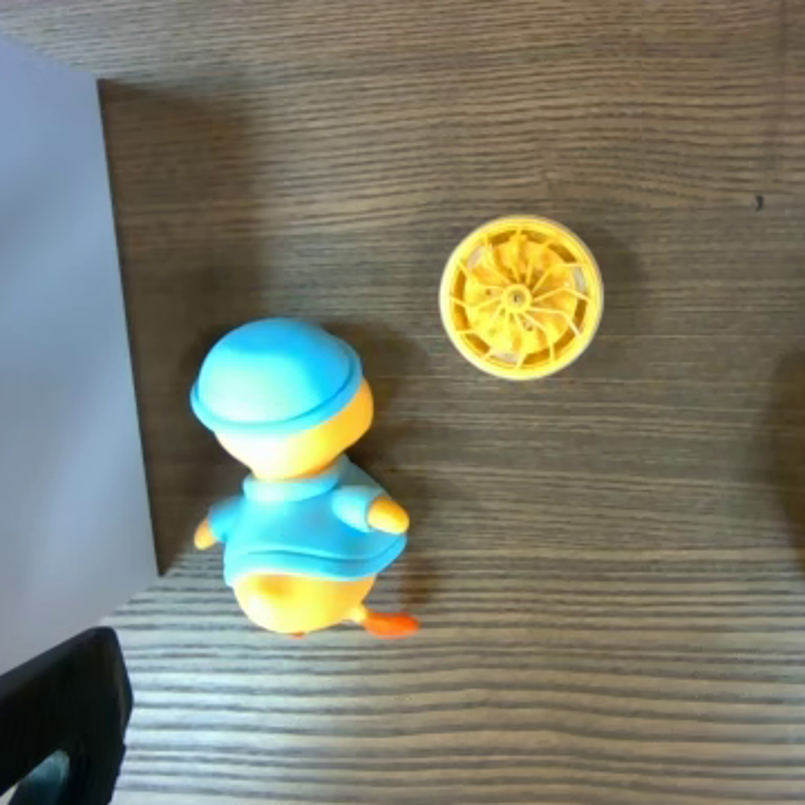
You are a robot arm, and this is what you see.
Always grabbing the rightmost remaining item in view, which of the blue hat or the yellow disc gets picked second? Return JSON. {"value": "the blue hat"}
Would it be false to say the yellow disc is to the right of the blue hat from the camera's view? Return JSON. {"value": "no"}
